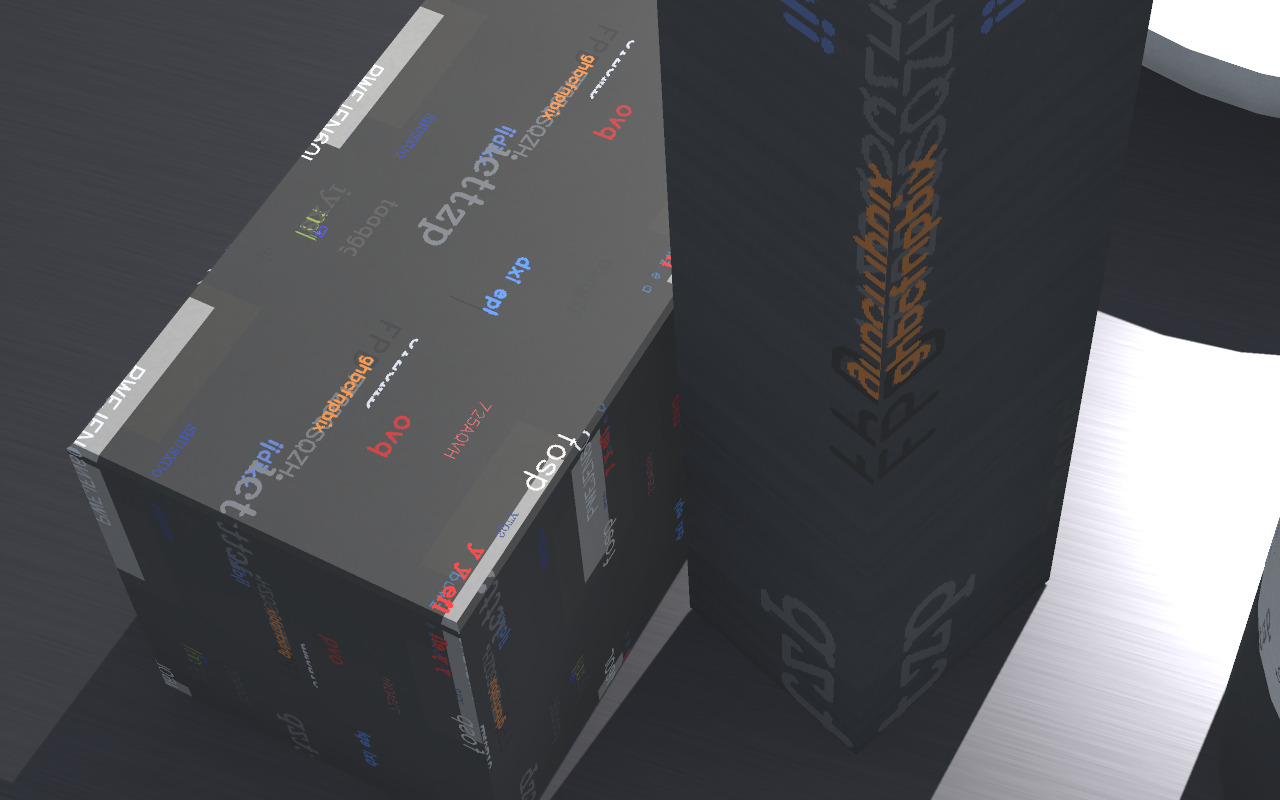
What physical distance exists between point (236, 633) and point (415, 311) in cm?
5.7

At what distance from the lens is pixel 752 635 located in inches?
15.64

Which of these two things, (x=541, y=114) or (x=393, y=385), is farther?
(x=541, y=114)

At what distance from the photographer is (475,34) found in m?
0.391

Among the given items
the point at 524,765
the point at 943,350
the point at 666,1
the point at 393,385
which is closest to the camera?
the point at 666,1

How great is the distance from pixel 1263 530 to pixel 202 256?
197 millimetres

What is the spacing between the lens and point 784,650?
39.1cm

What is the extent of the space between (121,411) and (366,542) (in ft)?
0.141

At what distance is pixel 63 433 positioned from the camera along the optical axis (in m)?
0.438

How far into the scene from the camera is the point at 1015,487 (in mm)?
371

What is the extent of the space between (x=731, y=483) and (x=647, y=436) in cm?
1.5

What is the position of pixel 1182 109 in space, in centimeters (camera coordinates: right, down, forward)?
(10.3, -5.5, 46.9)

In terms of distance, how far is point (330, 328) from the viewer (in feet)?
1.178

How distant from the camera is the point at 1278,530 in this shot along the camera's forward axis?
0.352 m

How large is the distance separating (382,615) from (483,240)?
0.201 ft

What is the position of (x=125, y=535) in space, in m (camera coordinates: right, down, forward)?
(-0.076, 0.020, 0.365)

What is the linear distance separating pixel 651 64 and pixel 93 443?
0.104m

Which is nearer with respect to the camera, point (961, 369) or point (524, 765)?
point (961, 369)

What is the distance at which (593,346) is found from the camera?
355 millimetres

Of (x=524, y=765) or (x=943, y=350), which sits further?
(x=524, y=765)

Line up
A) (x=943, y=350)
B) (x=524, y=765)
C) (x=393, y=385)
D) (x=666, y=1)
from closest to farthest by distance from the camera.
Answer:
(x=666, y=1), (x=943, y=350), (x=393, y=385), (x=524, y=765)

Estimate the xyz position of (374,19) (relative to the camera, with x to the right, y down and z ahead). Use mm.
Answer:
(-53, -75, 492)

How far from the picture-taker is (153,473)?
13.62 inches
